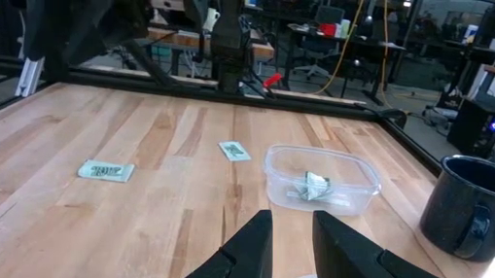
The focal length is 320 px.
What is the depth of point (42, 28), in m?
0.248
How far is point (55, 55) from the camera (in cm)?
64.6
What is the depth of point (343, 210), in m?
0.394
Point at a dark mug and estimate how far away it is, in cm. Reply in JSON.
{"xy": [481, 197], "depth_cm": 31.7}
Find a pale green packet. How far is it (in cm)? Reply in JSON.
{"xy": [99, 170], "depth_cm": 39.6}
